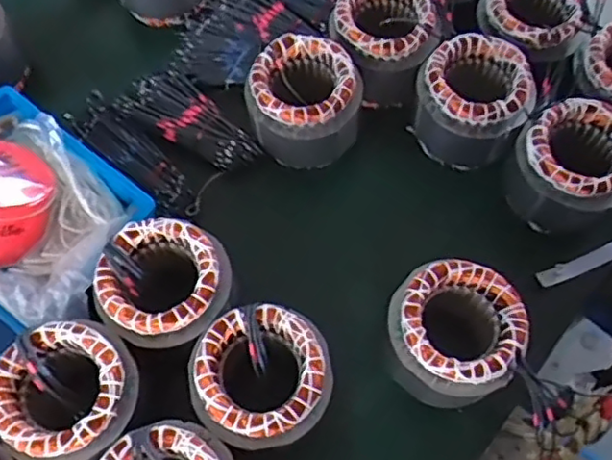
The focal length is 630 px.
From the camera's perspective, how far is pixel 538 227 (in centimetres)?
85.3

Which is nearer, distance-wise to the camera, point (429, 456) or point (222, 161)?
point (429, 456)

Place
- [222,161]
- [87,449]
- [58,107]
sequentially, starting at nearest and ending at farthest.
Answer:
[87,449], [222,161], [58,107]

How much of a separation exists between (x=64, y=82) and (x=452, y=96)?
24.18 inches

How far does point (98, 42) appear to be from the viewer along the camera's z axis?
100.4 centimetres

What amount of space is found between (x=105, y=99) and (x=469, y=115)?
1.674 feet

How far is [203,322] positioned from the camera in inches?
27.75

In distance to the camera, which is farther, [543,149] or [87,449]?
[543,149]

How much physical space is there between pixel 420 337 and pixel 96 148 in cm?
50.1

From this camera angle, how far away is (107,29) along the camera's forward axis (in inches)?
39.95

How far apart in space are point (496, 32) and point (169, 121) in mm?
473

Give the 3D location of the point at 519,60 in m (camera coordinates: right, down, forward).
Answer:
(0.278, -0.221, 0.821)

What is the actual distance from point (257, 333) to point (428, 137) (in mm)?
362

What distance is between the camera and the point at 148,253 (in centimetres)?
73.3

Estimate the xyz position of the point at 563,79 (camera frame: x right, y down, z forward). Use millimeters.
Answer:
(332, -194, 811)

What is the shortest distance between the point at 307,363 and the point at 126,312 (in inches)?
7.89

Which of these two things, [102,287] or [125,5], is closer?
[102,287]

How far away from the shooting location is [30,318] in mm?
697

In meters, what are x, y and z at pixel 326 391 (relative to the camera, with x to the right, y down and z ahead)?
(0.020, 0.163, 0.639)

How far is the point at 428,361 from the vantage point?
65.5cm

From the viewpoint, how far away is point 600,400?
70.8 centimetres

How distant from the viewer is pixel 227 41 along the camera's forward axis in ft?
3.132

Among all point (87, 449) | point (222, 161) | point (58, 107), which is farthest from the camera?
point (58, 107)
